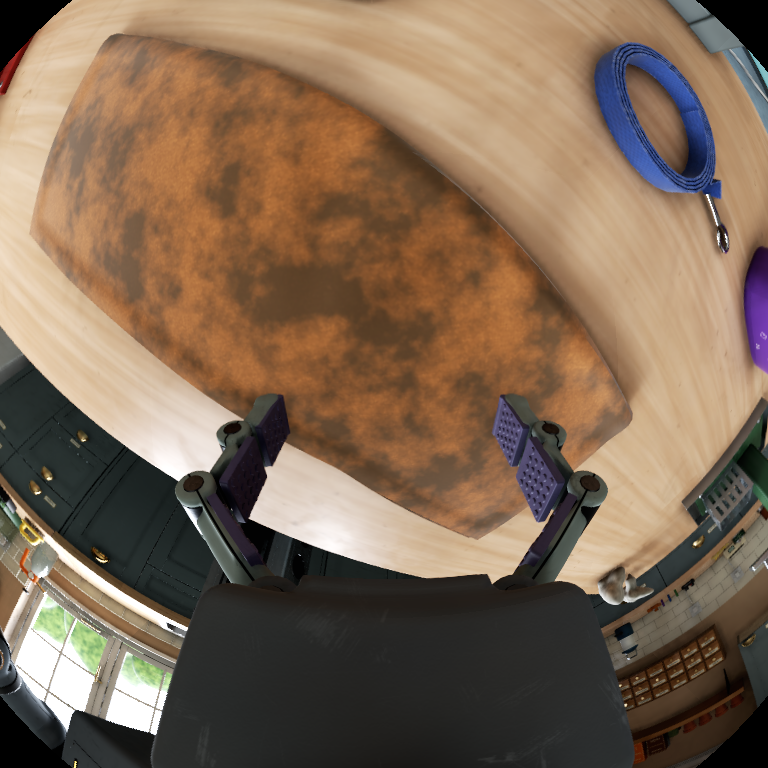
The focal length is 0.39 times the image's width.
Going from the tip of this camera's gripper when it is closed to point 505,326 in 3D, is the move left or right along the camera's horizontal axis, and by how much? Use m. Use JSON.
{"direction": "right", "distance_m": 0.060}

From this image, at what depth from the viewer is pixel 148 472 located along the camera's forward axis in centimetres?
110.4

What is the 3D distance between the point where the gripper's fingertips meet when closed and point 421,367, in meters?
0.035

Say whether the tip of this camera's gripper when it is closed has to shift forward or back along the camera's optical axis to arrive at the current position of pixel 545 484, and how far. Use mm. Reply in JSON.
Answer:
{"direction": "back", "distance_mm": 50}

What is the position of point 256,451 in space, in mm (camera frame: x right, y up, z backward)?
(-49, -26, -106)

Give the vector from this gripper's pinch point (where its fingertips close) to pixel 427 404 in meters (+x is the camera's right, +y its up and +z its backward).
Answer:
(0.021, 0.003, -0.030)

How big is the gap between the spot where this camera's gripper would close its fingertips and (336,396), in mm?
42

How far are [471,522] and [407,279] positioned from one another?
0.651ft

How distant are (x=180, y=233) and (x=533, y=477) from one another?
204 mm

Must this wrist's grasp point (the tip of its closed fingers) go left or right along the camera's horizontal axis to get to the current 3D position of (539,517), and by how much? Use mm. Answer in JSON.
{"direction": "right", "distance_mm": 52}

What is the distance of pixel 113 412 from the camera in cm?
19.0

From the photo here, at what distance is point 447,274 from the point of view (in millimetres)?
135

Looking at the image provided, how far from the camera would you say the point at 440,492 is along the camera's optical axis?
20.6 centimetres

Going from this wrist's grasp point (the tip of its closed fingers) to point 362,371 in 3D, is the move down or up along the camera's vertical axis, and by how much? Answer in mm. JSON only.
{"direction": "up", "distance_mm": 22}

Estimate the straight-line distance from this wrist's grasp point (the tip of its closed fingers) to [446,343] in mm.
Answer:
48

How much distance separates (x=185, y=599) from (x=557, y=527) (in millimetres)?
1390

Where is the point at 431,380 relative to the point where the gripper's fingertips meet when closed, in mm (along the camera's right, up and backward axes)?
(22, 17, -23)

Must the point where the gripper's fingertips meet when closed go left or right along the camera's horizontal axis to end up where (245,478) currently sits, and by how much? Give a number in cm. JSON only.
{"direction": "left", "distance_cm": 5.3}

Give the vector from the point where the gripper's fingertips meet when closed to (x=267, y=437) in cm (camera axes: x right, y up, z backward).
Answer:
(-5.2, -0.7, 2.3)

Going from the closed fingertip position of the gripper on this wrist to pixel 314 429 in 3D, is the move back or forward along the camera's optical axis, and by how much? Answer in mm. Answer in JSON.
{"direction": "forward", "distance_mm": 40}
